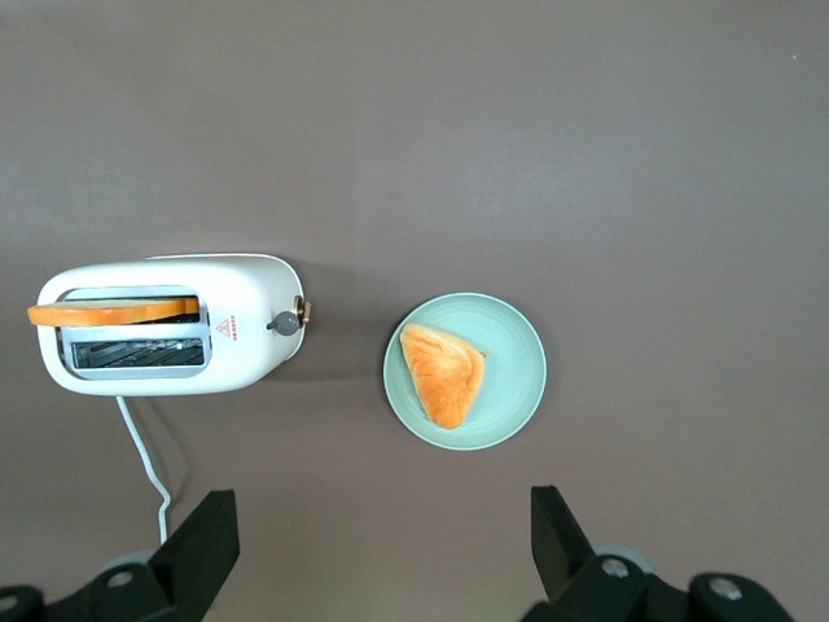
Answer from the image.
**Question:** Check whether the toaster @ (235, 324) sits less than 17 centimetres away from the jaw tips.
(A) Yes
(B) No
**Answer:** B

